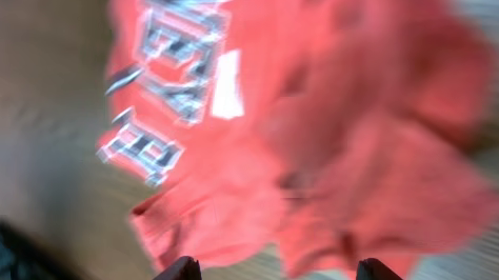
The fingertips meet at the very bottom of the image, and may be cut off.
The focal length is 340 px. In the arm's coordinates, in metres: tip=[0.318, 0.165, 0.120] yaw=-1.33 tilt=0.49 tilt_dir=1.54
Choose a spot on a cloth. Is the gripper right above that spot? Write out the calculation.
Cloth: pixel (299, 73)
Going straight down, the gripper lands at: (370, 159)
Error right in the picture ~ -0.034 m
Error up in the picture ~ 0.047 m
Picture right, in the arm's axes = (cos(yaw), sin(yaw)) = (cos(-1.33), sin(-1.33)) = (0.238, -0.971)
Picture up, in the arm's axes = (-sin(yaw), cos(yaw)) = (0.971, 0.238)
Move = error right * picture right + error up * picture up = -0.034 * (0.238, -0.971) + 0.047 * (0.971, 0.238) = (0.038, 0.044) m
New position = tip + move = (0.318, 0.165) + (0.038, 0.044) = (0.356, 0.209) m
Length of the move = sqrt(0.038**2 + 0.044**2) = 0.058 m
Lined up (within 0.02 m)? 0.058 >= 0.02, so no
